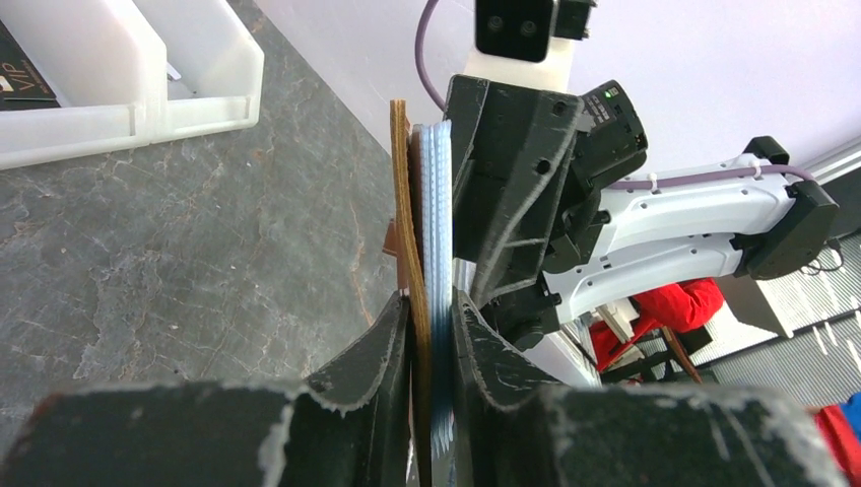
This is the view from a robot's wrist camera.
1. If I wanted my jaws lined up with the pale blue layers at (439, 203), how far would I slide sideways (centimeters)?
Right: 0.2 cm
